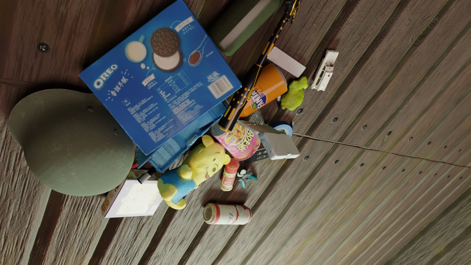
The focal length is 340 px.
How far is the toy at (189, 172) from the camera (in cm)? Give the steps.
Endpoints: (220, 144), (164, 200)
Physical span ~ 20.7 cm
Apparent span = sqrt((220 - 164)**2 + (200 - 144)**2) = 79 px
Distance from the camera = focal length * physical span / apparent span = 340 * 20.7 / 79 = 89.1 cm
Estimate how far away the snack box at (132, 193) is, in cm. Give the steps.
Endpoints: (103, 202), (162, 201)
Physical span ~ 15.7 cm
Apparent span = sqrt((162 - 103)**2 + (202 - 201)**2) = 59 px
Distance from the camera = focal length * physical span / apparent span = 340 * 15.7 / 59 = 90.5 cm
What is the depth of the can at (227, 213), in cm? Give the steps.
Endpoints: (202, 213), (251, 215)
Physical span ~ 16.4 cm
Apparent span = sqrt((251 - 202)**2 + (215 - 213)**2) = 49 px
Distance from the camera = focal length * physical span / apparent span = 340 * 16.4 / 49 = 113.8 cm
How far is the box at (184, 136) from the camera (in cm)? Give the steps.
Endpoints: (136, 158), (225, 110)
Physical span ~ 23.0 cm
Apparent span = sqrt((225 - 136)**2 + (158 - 110)**2) = 101 px
Distance from the camera = focal length * physical span / apparent span = 340 * 23.0 / 101 = 77.4 cm
